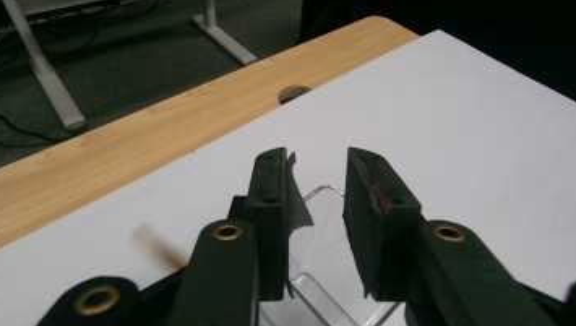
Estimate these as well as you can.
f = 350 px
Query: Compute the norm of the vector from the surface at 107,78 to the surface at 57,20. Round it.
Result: about 57 centimeters
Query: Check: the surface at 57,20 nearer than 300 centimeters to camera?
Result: yes
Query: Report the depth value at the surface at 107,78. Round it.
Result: about 142 centimeters
